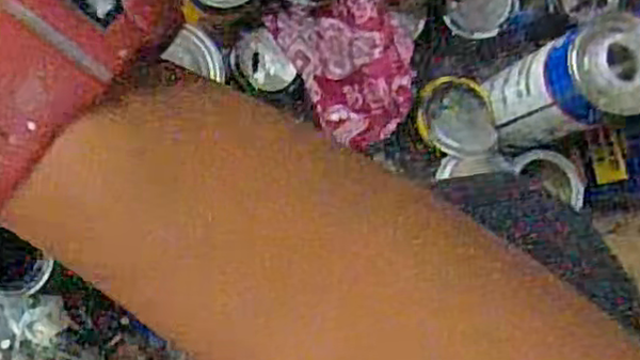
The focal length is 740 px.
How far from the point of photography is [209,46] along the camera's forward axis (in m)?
0.62

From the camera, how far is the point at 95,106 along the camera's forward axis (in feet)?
0.51

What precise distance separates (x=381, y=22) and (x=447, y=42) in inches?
2.87

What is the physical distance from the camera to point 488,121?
74.0 centimetres

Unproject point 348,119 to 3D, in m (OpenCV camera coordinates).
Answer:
(0.023, -0.055, 0.683)

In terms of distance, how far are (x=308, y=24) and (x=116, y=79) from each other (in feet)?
1.82

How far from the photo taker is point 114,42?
15.6 cm

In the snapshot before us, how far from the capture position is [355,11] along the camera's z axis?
0.71 meters

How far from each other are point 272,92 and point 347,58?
0.07 metres

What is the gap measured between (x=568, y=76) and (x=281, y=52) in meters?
0.24

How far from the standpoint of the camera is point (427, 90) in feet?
2.40

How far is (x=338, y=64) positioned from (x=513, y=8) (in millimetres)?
186

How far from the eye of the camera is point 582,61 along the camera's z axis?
0.63m

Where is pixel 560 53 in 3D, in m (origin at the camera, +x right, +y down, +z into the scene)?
(0.190, -0.103, 0.645)

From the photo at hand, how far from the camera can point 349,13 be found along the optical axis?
27.95 inches

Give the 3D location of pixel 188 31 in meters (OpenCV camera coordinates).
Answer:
(-0.112, -0.125, 0.611)

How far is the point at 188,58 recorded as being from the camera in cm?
61.7

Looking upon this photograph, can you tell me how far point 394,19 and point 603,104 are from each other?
196 millimetres
